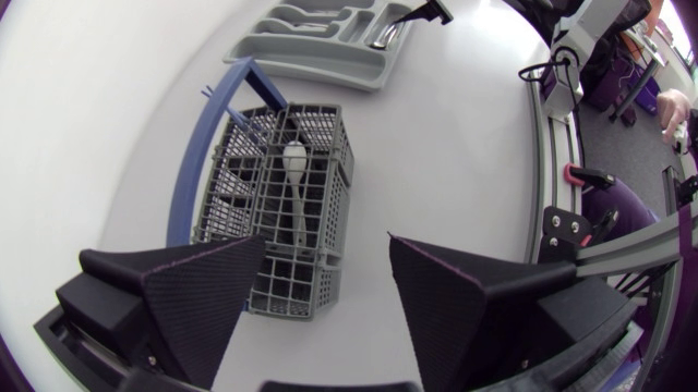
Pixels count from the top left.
### Which is nearest the camera out of the point at (352, 379) and the point at (276, 17)?
The point at (352, 379)

### Which is nearest the camera out of the point at (502, 209) and the point at (516, 17)?
The point at (502, 209)

### Which is nearest the camera out of the point at (295, 317) and the point at (506, 24)?
The point at (295, 317)

### Please tell me the depth of the point at (424, 109) as seen from the camera. A rough figure will do.
15 inches

